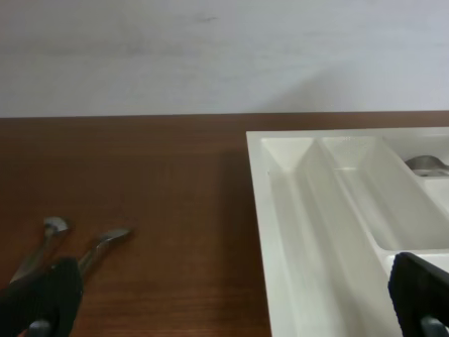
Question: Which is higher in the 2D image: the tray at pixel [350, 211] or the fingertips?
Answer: The tray at pixel [350, 211]

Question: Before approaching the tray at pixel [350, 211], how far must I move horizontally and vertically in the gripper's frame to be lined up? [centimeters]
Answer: Right 10.6 centimeters, down 11.0 centimeters

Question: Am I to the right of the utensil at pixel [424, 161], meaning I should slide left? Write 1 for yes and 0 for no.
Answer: 0

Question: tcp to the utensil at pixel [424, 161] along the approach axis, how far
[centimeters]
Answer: 32.0 centimeters

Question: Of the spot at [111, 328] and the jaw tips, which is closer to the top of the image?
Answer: The jaw tips

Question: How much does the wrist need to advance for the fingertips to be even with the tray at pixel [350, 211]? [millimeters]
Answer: 184 millimeters

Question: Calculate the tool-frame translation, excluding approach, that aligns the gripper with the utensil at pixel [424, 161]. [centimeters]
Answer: Right 25.1 centimeters, down 12.8 centimeters

